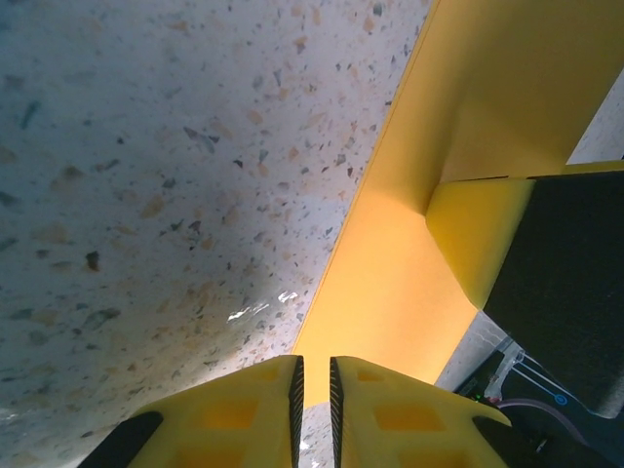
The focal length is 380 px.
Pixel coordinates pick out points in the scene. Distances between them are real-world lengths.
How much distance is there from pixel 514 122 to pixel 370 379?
0.407 feet

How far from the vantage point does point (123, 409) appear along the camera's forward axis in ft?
0.259

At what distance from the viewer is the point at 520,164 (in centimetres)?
16.6

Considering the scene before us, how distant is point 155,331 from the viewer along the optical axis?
75 millimetres

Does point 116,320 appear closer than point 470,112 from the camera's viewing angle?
Yes

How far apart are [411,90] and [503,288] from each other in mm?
55

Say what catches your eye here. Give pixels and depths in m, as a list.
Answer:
- paper (390, 263): 0.135 m

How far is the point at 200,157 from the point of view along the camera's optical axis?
0.211 feet

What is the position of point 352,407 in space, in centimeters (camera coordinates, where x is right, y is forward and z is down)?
(0.7, 6.6, 3.0)

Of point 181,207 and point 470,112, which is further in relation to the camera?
point 470,112

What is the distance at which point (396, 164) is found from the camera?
0.353ft

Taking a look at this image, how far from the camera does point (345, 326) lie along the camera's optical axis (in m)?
0.134

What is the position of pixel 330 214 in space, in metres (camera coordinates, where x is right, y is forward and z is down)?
(0.005, 0.097, -0.005)

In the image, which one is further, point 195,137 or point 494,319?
point 494,319

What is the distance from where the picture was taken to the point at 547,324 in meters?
0.087

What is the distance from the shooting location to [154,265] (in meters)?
0.068

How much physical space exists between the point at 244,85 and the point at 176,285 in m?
0.039

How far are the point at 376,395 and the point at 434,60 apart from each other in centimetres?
8.2
